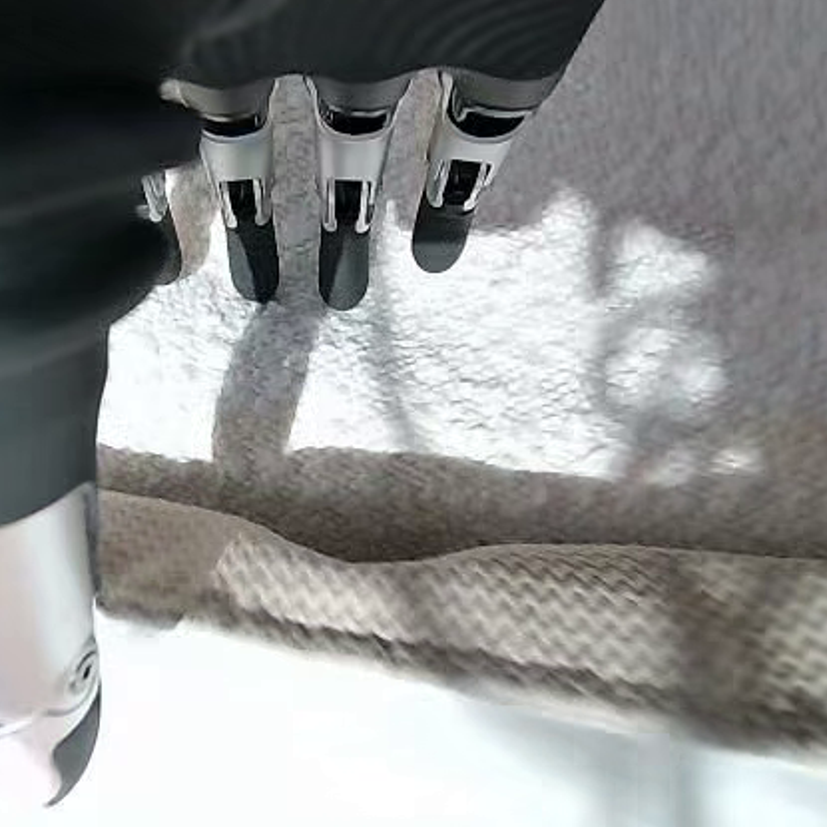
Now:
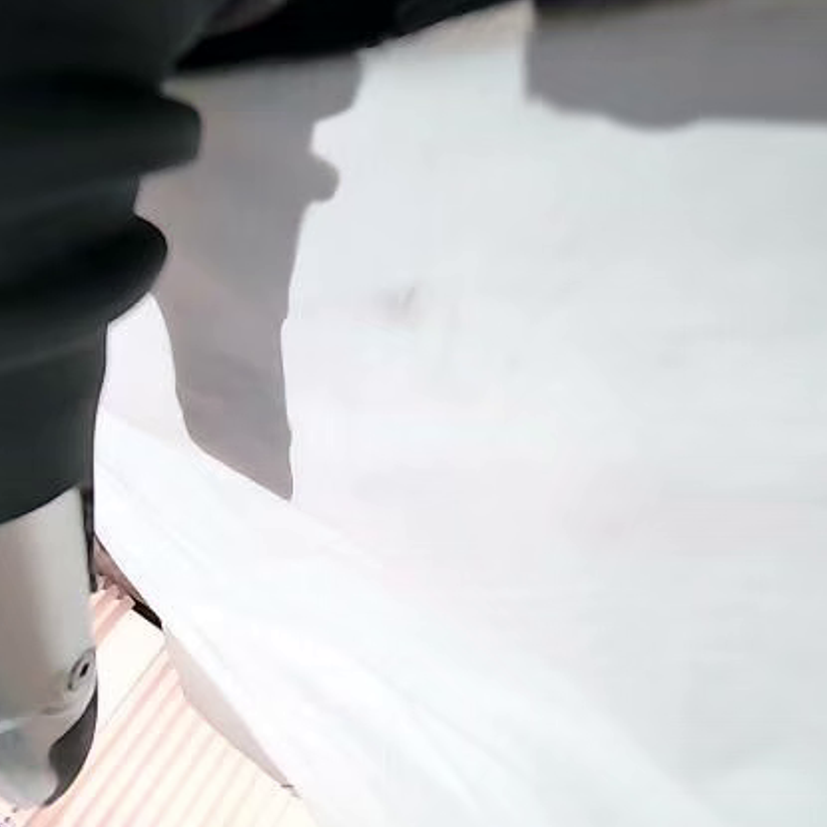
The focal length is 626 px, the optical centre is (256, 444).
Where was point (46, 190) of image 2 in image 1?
on the gripper
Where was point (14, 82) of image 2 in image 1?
on the gripper
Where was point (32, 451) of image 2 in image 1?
on the gripper
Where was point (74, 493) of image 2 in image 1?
on the gripper
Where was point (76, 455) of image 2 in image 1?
on the gripper
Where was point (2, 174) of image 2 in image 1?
on the gripper
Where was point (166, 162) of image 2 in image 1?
on the gripper
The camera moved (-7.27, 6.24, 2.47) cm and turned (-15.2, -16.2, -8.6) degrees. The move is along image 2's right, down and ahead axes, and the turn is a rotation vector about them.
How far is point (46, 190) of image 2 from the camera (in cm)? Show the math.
In image 1: it moves with the camera, so can't triangulate
Estimated depth ≈ 7.3 cm
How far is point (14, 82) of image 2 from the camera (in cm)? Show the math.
In image 1: it moves with the camera, so can't triangulate
Estimated depth ≈ 6.6 cm
